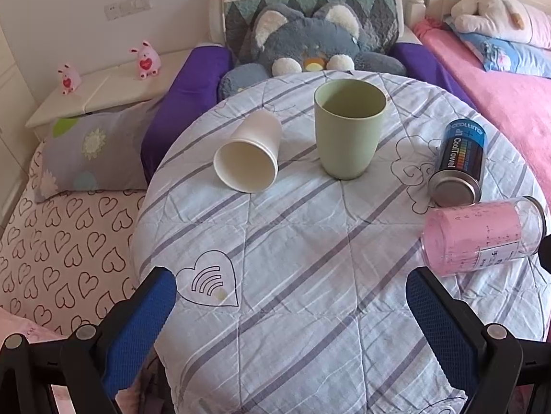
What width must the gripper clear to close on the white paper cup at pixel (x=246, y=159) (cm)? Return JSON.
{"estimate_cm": 6.5}

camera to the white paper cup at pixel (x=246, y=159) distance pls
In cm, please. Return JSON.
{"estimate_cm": 33.5}

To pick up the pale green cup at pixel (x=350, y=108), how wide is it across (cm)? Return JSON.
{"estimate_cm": 7.1}

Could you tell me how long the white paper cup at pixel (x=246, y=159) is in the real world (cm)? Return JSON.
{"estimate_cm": 10.1}

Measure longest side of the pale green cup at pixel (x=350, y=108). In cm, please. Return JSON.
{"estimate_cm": 11.9}

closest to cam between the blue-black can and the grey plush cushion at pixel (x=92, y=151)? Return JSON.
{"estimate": "blue-black can"}

